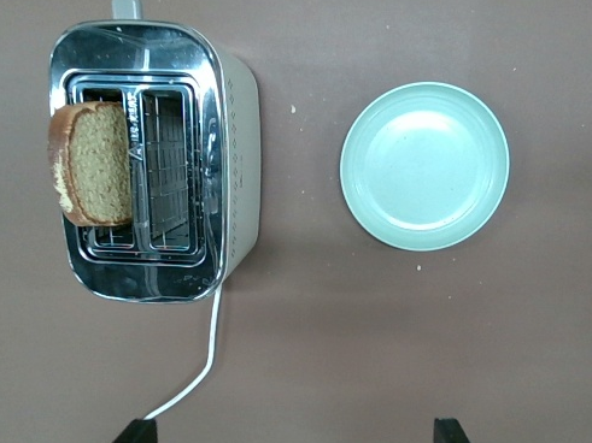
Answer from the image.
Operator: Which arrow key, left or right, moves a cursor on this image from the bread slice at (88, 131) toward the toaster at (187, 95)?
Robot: right
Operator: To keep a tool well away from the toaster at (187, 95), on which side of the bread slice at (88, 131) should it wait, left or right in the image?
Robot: left
